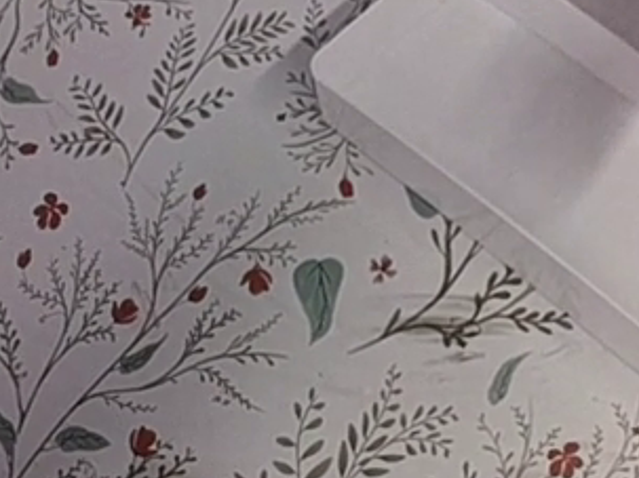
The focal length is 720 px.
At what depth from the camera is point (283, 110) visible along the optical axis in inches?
12.21

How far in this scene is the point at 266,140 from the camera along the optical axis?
0.305 metres

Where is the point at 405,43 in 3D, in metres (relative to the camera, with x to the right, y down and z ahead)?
(0.038, -0.089, 0.315)

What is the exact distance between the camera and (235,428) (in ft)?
0.863

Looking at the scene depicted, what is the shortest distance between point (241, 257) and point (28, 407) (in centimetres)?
10.7

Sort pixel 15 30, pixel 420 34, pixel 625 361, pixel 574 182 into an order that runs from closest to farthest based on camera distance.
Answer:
pixel 625 361
pixel 574 182
pixel 420 34
pixel 15 30

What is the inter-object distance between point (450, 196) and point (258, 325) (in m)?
0.089

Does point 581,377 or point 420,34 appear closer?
point 581,377

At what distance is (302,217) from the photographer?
29.1cm

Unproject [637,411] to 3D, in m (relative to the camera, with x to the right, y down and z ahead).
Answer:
(0.121, 0.066, 0.251)

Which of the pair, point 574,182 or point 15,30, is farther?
point 15,30

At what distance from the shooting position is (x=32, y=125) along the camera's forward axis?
1.050 ft

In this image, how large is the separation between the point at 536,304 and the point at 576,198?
0.161 feet

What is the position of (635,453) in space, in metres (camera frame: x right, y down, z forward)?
(0.119, 0.081, 0.245)

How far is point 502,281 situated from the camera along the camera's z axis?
0.274m

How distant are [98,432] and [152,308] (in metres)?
0.054

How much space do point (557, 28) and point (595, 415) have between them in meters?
0.170

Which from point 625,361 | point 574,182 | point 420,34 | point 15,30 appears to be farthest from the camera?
point 15,30

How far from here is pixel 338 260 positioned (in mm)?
283

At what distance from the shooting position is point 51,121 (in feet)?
1.049

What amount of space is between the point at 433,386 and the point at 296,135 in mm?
120

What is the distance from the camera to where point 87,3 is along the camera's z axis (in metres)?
0.344
